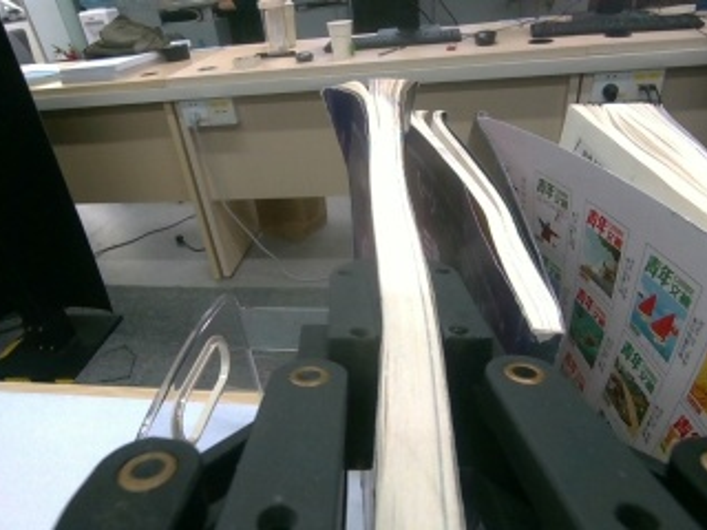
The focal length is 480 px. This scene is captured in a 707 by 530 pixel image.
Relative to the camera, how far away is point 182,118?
148.7 cm

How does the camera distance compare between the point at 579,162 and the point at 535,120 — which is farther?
the point at 535,120

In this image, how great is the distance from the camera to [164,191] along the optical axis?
5.467ft

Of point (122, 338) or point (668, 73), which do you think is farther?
point (122, 338)

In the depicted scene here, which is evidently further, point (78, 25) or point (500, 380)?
point (78, 25)

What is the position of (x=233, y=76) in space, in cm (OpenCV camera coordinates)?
(-35.3, -55.3, 139.9)

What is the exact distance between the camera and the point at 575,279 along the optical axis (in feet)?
0.655

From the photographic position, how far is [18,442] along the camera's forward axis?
42.7 cm

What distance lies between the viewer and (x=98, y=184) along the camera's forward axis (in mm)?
1686

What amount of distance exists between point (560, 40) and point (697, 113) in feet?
1.360

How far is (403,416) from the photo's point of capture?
6.7 centimetres

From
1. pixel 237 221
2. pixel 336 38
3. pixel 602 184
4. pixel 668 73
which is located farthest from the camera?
pixel 237 221

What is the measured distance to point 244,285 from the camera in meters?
1.776

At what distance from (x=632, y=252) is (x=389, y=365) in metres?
0.124

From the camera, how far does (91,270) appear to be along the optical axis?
1439 millimetres

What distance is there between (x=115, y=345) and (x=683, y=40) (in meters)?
1.848

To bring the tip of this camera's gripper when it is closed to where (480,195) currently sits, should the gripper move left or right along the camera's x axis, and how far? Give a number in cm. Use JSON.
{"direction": "right", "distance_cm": 2.7}

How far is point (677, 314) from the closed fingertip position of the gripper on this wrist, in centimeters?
9.5

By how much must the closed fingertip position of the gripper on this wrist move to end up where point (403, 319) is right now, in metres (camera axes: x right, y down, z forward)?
(0.001, 0.002, -0.032)

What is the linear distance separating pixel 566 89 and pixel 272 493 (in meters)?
1.484

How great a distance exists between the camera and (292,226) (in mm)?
2016

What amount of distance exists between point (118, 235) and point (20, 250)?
0.896 m

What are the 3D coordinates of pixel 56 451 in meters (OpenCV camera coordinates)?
(-0.262, 0.165, 0.416)

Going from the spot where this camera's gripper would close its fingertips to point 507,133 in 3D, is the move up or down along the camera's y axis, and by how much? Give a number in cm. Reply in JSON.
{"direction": "up", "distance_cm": 6.5}

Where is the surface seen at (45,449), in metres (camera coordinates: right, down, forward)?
(-0.273, 0.164, 0.418)

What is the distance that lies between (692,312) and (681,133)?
0.303 ft

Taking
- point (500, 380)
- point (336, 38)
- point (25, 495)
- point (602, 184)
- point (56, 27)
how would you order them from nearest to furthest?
point (500, 380), point (602, 184), point (25, 495), point (336, 38), point (56, 27)
